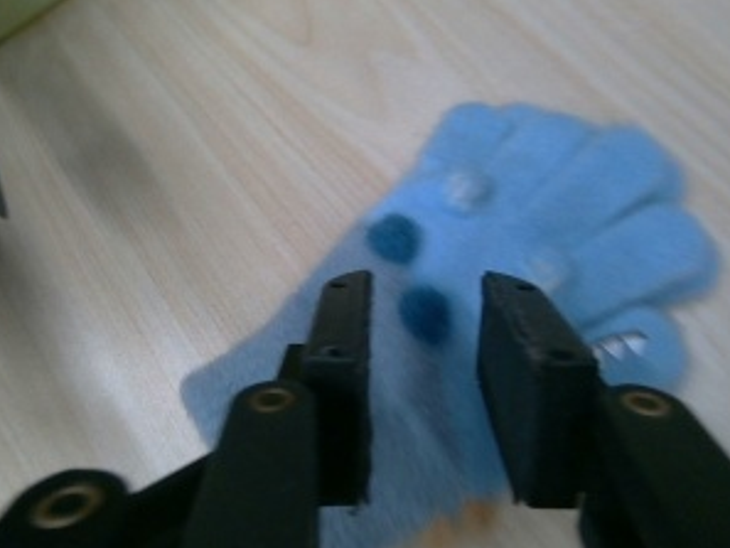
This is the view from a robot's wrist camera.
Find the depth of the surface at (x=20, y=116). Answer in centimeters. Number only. 19.6
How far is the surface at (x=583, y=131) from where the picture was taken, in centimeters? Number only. 15.3
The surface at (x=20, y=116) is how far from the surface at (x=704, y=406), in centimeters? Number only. 23.8
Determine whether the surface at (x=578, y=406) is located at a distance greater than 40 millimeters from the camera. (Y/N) Y
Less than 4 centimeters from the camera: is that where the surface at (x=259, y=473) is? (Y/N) N
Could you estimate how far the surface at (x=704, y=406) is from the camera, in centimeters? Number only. 13.1
